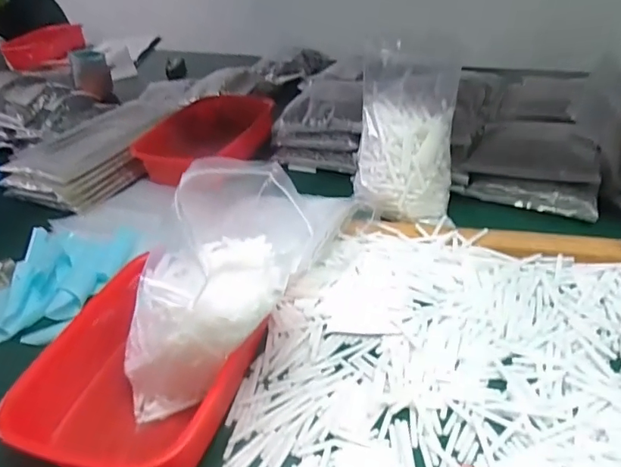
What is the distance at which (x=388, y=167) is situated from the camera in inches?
26.57

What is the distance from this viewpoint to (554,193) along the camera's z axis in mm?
714

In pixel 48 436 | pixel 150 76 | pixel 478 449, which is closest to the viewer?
pixel 478 449

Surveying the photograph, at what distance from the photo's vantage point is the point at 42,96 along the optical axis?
1.06 metres

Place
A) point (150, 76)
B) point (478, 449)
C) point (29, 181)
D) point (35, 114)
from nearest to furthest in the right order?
point (478, 449)
point (29, 181)
point (35, 114)
point (150, 76)

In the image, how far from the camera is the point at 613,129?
2.238 feet

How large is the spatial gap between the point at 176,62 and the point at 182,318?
121.8cm

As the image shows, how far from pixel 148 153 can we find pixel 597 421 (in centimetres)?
83.3

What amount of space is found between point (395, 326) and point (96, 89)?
3.739 ft

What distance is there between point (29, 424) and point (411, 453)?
1.228ft

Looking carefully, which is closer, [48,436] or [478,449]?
[478,449]

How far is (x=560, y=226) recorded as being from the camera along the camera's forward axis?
0.71 metres

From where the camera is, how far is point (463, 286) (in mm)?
603

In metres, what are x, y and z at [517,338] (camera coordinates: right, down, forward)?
(0.225, 0.114, 0.536)

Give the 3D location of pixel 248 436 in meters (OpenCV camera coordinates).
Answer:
(-0.061, 0.201, 0.488)

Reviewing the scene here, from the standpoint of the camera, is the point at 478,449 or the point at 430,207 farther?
the point at 430,207

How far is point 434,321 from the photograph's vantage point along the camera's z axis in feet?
1.87

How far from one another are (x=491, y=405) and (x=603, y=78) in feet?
1.61

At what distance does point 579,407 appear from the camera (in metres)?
0.46

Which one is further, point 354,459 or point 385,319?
point 385,319

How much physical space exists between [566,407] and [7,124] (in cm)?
115.6

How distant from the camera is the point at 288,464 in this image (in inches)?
18.08

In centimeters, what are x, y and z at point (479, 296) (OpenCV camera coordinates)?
(20.2, 7.5, 58.9)
